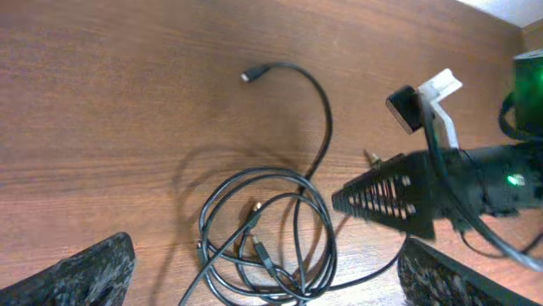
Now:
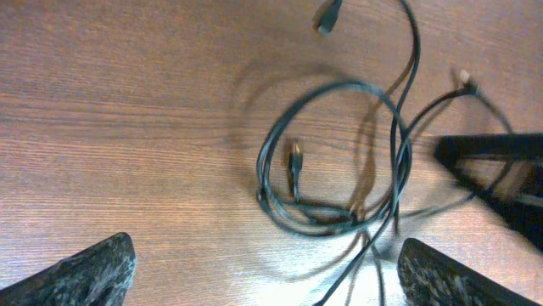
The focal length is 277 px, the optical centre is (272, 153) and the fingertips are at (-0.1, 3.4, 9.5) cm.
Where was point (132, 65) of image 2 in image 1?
[83, 124]
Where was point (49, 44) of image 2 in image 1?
[4, 114]
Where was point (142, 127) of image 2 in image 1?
[94, 178]
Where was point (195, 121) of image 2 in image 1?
[145, 168]
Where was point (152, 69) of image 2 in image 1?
[101, 126]
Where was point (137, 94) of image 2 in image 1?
[89, 149]
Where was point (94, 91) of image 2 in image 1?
[48, 151]
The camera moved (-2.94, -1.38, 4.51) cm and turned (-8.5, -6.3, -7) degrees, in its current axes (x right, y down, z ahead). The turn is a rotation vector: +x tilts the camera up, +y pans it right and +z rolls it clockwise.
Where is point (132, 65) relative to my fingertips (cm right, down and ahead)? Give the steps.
In image 1: (83, 124)
Lens distortion: small
With the camera's turn undone = (83, 124) rotated by (8.5, 6.3, 7) degrees = (127, 64)
Shift in x = 127 − 132 = -5 px, too small to triangulate
Estimated depth ≈ 24.4 cm
Right of the camera ≈ -12.4 cm
Down from the camera ≈ -7.9 cm
From the fingertips = (right, down, depth) − fingertips = (-12.4, -7.9, 24.4) − (-0.1, 3.4, 9.5) = (-12.3, -11.3, 14.9) cm
Between the fingers? no
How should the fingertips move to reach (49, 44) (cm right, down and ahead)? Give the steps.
In image 1: (4, 114)
Lens distortion: small
With the camera's turn undone = (4, 114) rotated by (8.5, 6.3, 7) degrees = (57, 47)
Shift in x = 57 − 49 = 8 px, too small to triangulate
Estimated depth ≈ 22.2 cm
Right of the camera ≈ -18.1 cm
Down from the camera ≈ -8.9 cm
From the fingertips = (right, down, depth) − fingertips = (-18.1, -8.9, 22.2) − (-0.1, 3.4, 9.5) = (-18.0, -12.3, 12.7) cm
Between the fingers? no
